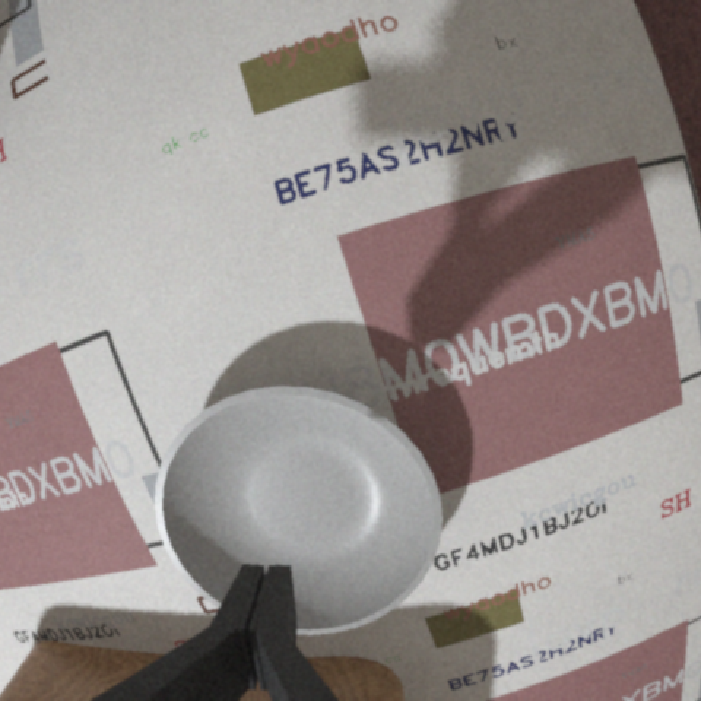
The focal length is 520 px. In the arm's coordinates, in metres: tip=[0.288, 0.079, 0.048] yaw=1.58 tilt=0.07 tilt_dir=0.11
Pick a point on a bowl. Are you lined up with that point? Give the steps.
Bowl: pixel (301, 503)
Going straight down, the gripper lands at: (299, 469)
Error right in the image ~ 0.000 m
Error up in the image ~ -0.015 m
Image right, in the arm's axes = (cos(yaw), sin(yaw)) = (cos(1.58), sin(1.58)) = (-0.009, 1.000)
Image up, in the arm's axes = (-sin(yaw), cos(yaw)) = (-1.000, -0.009)
Move = error right * image right + error up * image up = 0.000 * (-0.009, 1.000) + (-0.015) * (-1.000, -0.009) = (0.015, 0.000) m
Target = tip + move = (0.288, 0.079) + (0.015, 0.000) = (0.303, 0.079) m
Distance to move = sqrt(0.015**2 + 0.000**2) = 0.015 m
Lined up (within 0.02 m)? 0.015 < 0.02, so yes
